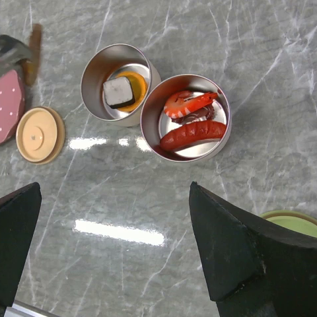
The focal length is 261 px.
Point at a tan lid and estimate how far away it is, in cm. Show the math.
Position in the image: (40, 135)
Edges: (40, 107), (40, 163)
Size in pixels = 163 − 107 = 56 px
Real size ≈ 10.9 cm
Depth = focal length × real size ÷ size in pixels = 261 × 10.9 ÷ 56 = 50.8 cm
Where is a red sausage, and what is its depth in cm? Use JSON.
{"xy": [193, 133], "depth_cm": 35.5}
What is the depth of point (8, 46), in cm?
27.3
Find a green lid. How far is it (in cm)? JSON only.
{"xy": [296, 222], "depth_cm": 31.7}
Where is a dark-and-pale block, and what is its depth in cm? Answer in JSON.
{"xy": [119, 92], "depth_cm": 39.0}
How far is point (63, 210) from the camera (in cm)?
48.5
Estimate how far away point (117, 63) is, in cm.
42.5
